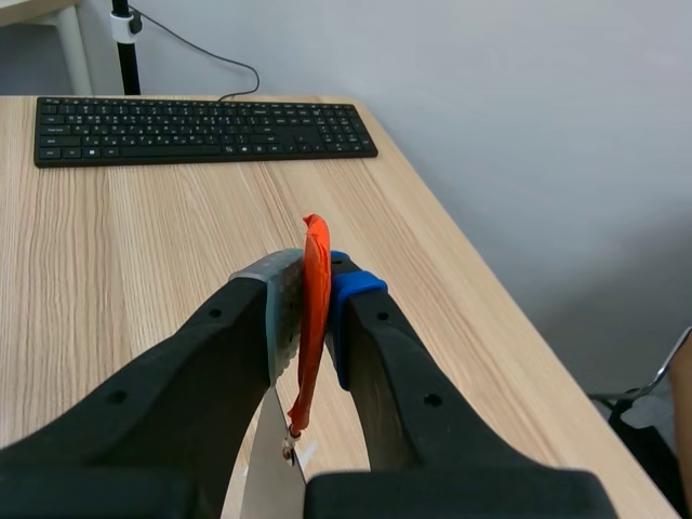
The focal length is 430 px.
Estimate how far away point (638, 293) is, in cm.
77.3
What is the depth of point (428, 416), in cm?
6.2
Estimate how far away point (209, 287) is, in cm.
40.2
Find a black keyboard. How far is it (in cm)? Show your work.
Location: (80, 130)
Edge pixels: (36, 132), (367, 132)
Span in pixels = 367 - 36 = 331 px
True span ≈ 40.6 cm
Distance = focal length × true span / span in pixels = 430 × 40.6 / 331 = 52.7 cm
